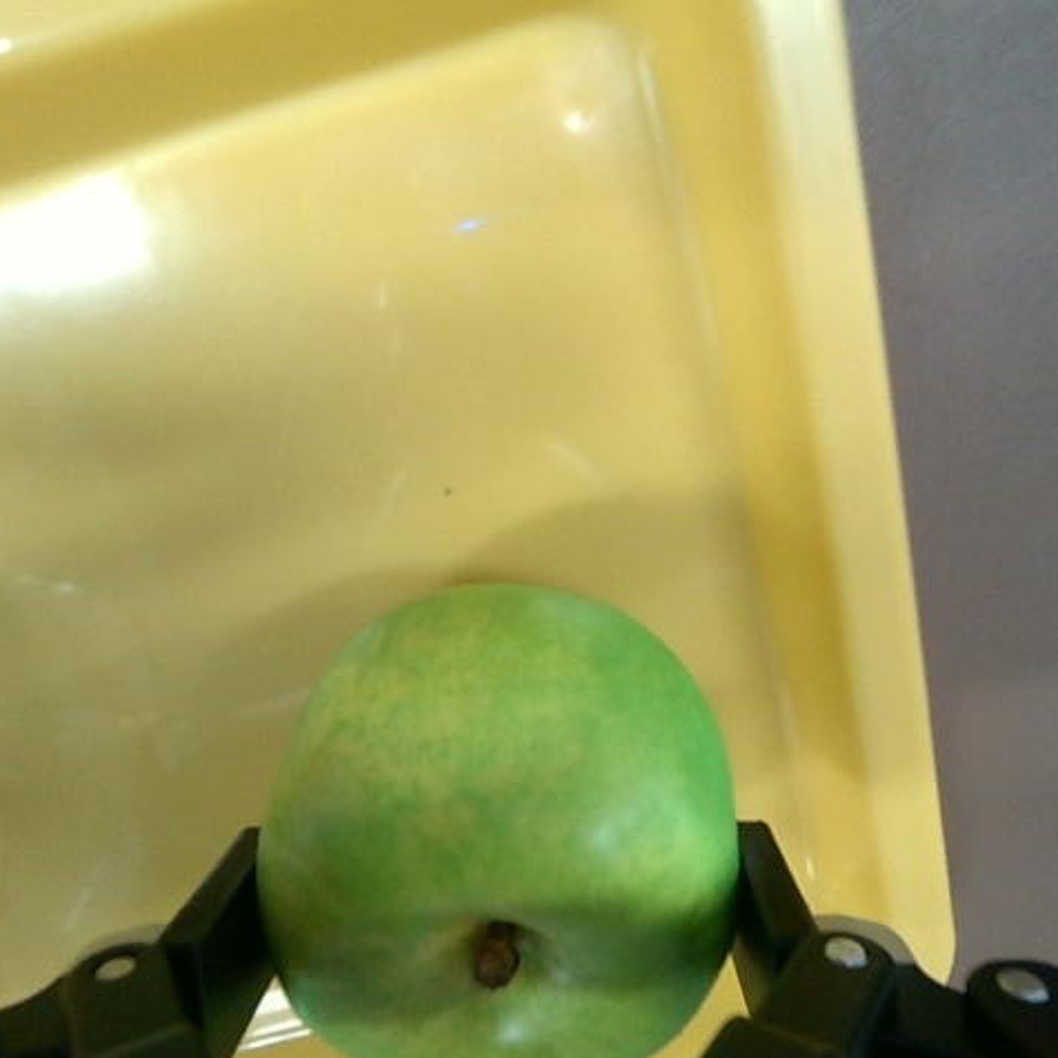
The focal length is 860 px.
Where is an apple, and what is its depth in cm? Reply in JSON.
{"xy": [496, 856], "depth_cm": 11.6}
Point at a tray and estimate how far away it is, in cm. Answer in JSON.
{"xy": [274, 321], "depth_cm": 15.9}
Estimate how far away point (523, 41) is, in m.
0.14
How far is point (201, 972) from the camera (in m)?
0.12
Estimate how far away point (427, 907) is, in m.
0.12
